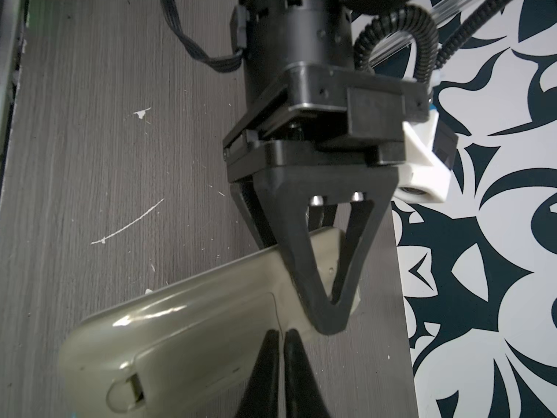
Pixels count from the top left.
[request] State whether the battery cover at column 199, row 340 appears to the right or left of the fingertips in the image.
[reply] left
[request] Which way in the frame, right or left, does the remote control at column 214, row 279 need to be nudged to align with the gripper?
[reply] right
